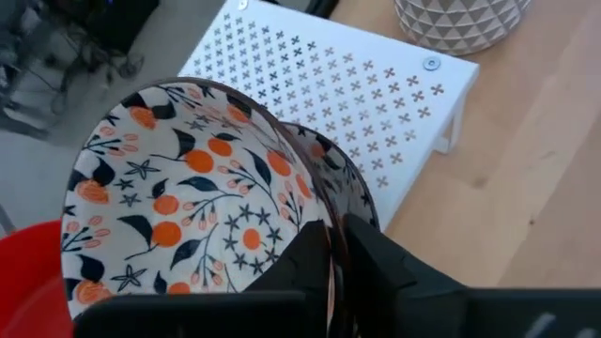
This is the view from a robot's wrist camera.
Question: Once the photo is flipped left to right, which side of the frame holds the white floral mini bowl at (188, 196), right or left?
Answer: right

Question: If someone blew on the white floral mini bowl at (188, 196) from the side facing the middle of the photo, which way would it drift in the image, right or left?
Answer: left

